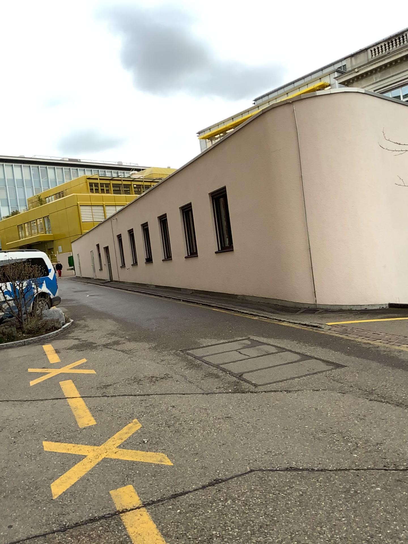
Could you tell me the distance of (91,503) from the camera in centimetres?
267

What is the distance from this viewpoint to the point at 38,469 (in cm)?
319

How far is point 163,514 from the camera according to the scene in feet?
8.22

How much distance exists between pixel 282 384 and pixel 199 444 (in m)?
1.49

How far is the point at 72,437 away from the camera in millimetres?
3713

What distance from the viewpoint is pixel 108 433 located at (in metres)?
3.75

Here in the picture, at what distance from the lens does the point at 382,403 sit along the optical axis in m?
3.86

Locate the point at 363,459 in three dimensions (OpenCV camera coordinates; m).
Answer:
(1.04, 1.26, 2.94)

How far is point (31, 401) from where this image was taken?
15.2 ft

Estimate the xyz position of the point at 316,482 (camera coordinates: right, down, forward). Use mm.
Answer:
(680, 1295, 2703)

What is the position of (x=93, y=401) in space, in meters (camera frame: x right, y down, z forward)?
(-1.08, 1.34, 4.47)

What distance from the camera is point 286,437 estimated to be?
3.35 meters

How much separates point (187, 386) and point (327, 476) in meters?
2.22

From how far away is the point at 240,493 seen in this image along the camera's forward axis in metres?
2.66
